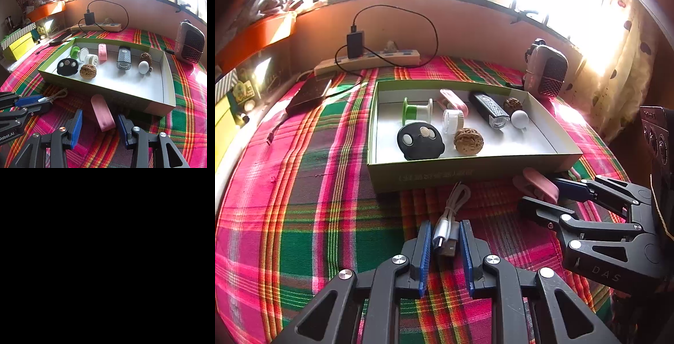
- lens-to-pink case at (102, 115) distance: 4 in
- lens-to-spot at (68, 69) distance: 7 in
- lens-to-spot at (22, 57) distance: 12 in
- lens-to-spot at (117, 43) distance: 8 in
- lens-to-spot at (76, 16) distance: 18 in
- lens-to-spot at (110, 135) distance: 4 in
